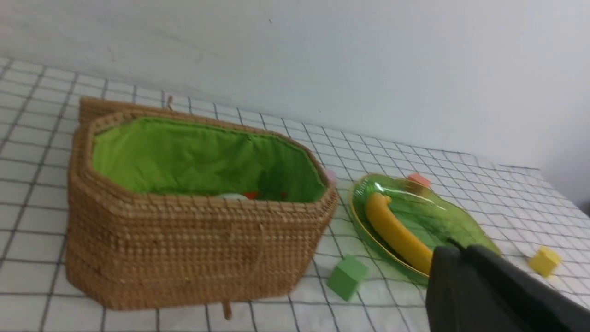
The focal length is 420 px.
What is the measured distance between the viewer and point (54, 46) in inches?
28.54

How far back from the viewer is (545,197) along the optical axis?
104.9cm

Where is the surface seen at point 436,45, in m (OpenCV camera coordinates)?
(0.297, -0.266, 0.888)

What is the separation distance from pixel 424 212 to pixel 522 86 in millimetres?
506

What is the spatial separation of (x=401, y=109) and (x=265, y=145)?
0.540m

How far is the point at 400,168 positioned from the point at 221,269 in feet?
1.880

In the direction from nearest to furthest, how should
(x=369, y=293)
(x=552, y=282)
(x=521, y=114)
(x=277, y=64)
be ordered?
1. (x=369, y=293)
2. (x=552, y=282)
3. (x=277, y=64)
4. (x=521, y=114)

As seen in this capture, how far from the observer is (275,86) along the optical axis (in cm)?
86.2

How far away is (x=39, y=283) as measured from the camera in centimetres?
39.1

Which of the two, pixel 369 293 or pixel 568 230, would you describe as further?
pixel 568 230

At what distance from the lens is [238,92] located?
0.851 meters

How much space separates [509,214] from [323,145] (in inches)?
16.59

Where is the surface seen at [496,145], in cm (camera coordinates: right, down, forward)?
(52.3, -6.9, 109.6)

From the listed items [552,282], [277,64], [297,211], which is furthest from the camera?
[277,64]

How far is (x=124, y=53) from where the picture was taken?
29.84 inches

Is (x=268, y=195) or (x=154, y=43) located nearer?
(x=268, y=195)

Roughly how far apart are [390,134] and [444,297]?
92.8 centimetres

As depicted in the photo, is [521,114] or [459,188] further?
[521,114]

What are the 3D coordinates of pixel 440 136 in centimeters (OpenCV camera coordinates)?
(35.7, -8.6, 104.0)

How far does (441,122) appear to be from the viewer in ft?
3.326

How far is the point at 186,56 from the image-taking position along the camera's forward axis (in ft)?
2.583

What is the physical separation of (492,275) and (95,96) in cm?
73.2

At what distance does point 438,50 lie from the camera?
0.895m
